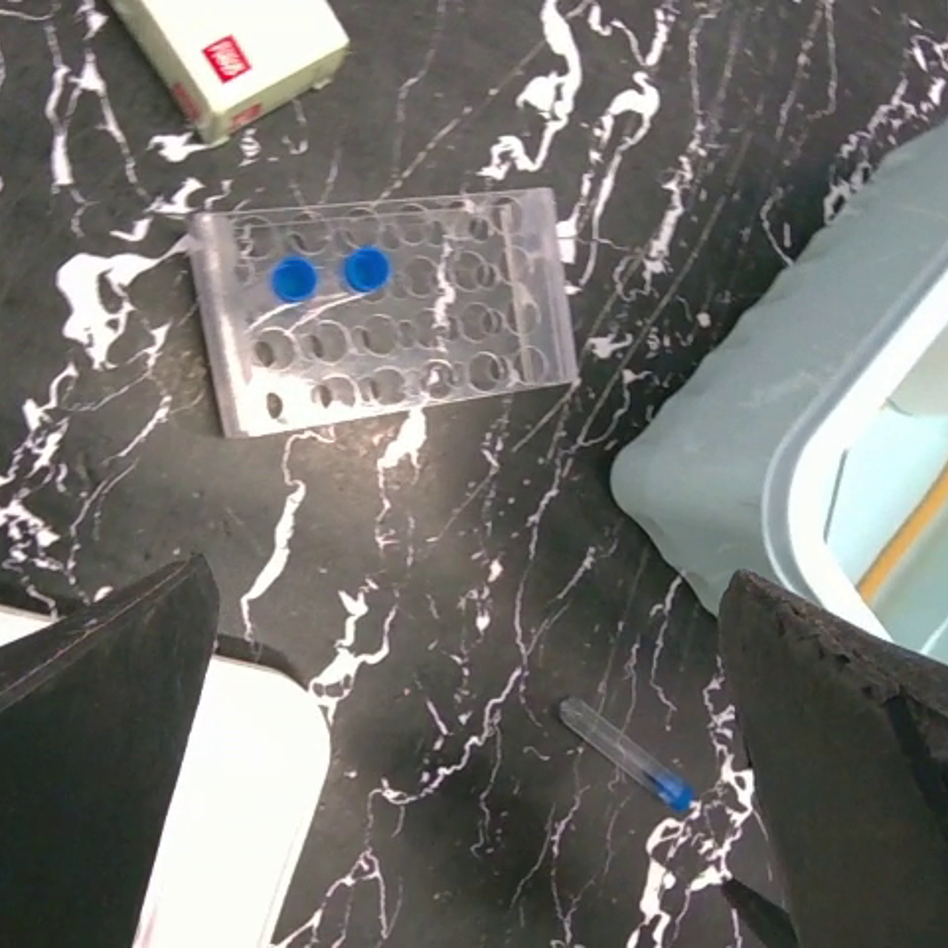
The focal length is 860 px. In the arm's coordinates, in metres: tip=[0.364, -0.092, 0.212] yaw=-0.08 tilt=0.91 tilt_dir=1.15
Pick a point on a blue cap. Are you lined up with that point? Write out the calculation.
Blue cap: pixel (295, 271)
Spot straight below the gripper: (266, 511)
Gap right in the picture ≈ -0.007 m, ignoring height (the point only appears right of the landing spot because of the viewpoint)
Gap up in the picture ≈ 0.074 m
Picture right, in the arm's axes = (cos(yaw), sin(yaw)) = (cos(-0.08), sin(-0.08)) = (0.997, -0.080)
Picture up, in the arm's axes = (-sin(yaw), cos(yaw)) = (0.080, 0.997)
Move = gap right · picture right + gap up · picture up = -0.007 · (0.997, -0.080) + 0.074 · (0.080, 0.997) = (-0.001, 0.074) m
Goal = tip + move = (0.364, -0.092) + (-0.001, 0.074) = (0.363, -0.018) m
Length of the move = √((-0.001)² + 0.074²) = 0.074 m
Lined up (within 0.02 m)? 0.074 ≥ 0.02, so no
